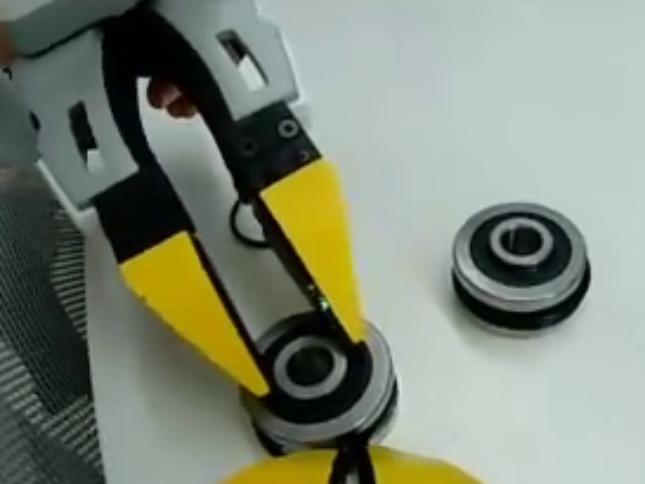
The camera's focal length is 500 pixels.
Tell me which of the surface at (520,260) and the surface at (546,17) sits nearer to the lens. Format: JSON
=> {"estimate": "surface at (520,260)"}
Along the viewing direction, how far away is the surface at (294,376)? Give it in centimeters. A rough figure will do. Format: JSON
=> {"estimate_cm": 13}
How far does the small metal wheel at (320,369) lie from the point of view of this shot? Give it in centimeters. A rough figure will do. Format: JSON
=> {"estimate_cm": 13}
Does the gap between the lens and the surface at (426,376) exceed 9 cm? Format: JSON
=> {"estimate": true}
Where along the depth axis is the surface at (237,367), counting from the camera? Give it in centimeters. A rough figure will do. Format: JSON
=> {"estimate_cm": 12}
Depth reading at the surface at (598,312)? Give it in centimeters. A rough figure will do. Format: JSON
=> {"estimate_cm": 14}
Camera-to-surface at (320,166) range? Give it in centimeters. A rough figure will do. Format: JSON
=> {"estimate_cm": 13}
